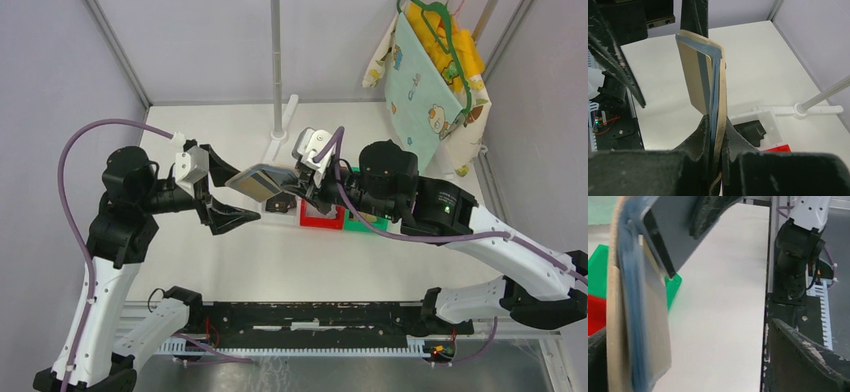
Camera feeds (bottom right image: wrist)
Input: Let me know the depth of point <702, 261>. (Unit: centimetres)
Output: 69.4
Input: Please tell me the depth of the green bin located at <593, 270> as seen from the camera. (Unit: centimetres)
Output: 57.3
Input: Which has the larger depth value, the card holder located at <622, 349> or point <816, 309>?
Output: point <816, 309>
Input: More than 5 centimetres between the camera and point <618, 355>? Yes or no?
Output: yes
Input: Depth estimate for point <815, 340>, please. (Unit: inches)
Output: 23.3
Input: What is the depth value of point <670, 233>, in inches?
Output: 5.4
